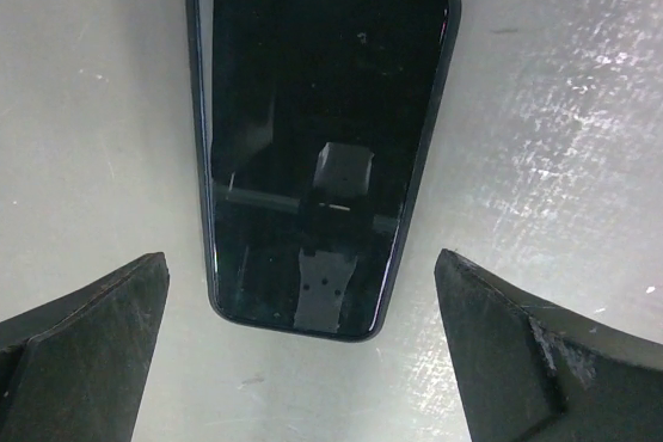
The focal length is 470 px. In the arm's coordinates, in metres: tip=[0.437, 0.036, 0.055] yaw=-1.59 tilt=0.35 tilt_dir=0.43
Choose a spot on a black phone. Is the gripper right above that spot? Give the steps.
Black phone: at (320, 97)
Going straight down, the gripper lands at: (310, 223)
Gap right in the image ≈ 0.003 m
Gap up in the image ≈ 0.049 m
Image right, in the arm's axes = (cos(yaw), sin(yaw)) = (cos(-1.59), sin(-1.59)) = (-0.019, -1.000)
Image up, in the arm's axes = (-sin(yaw), cos(yaw)) = (1.000, -0.019)
Move = gap right · image right + gap up · image up = 0.003 · (-0.019, -1.000) + 0.049 · (1.000, -0.019) = (0.049, -0.004) m
Target = tip + move = (0.437, 0.036) + (0.049, -0.004) = (0.486, 0.032) m
Length of the move = √(0.049² + (-0.004)²) = 0.049 m
Lined up (within 0.02 m)? 0.049 ≥ 0.02, so no
